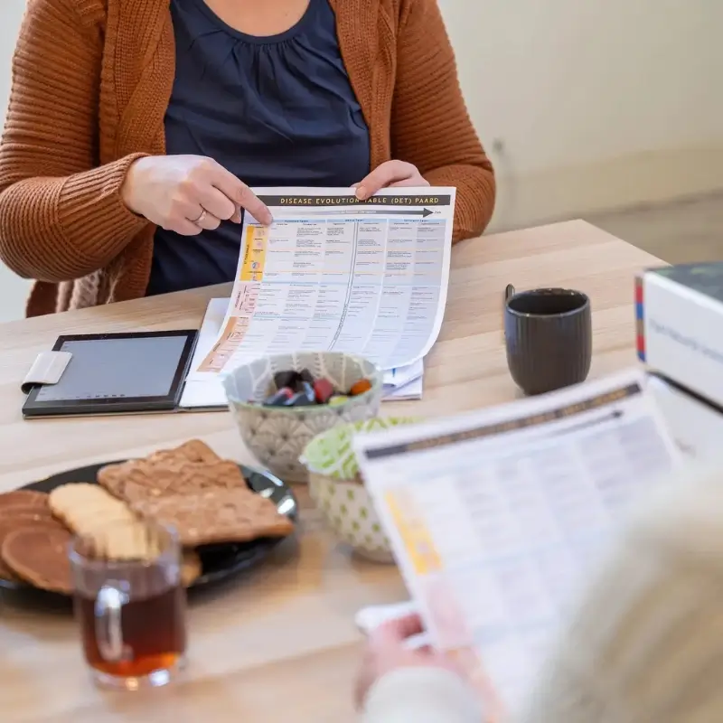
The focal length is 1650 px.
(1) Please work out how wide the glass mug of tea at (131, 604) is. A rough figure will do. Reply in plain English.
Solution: The glass mug of tea at (131, 604) is roughly 73 mm across.
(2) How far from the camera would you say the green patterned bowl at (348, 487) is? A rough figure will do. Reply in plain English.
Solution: Measured from the camera, the green patterned bowl at (348, 487) is 1199 mm away.
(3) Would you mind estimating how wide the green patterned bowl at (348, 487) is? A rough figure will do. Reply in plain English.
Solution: The green patterned bowl at (348, 487) has a width of 97 mm.
